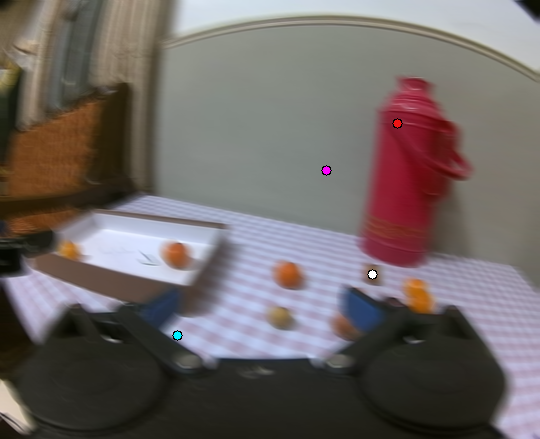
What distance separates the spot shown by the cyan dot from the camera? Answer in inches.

9.7 inches

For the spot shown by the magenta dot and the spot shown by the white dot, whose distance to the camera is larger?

The spot shown by the magenta dot

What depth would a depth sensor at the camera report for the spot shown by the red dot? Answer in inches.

14.4 inches

